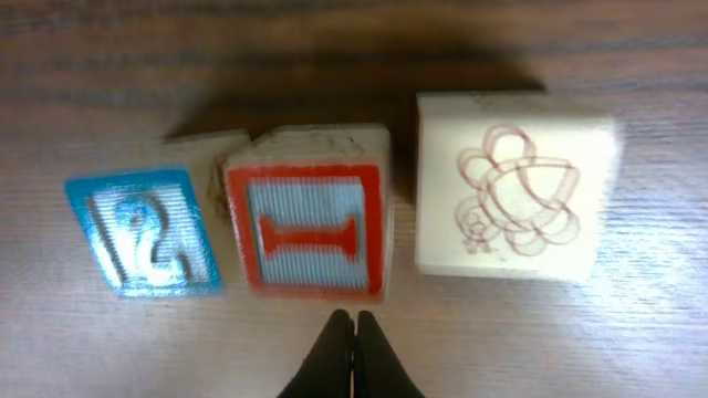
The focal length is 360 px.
1. Would the surface at column 474, row 194 be more than 12 centimetres from the camera in this shot?
No
2. Give the depth of the surface at column 306, row 100 relative to the camera.
9.0 centimetres or so.
3. Which is closest to the camera between the surface at column 291, row 343 and the surface at column 138, row 182?
The surface at column 138, row 182 sits closer.
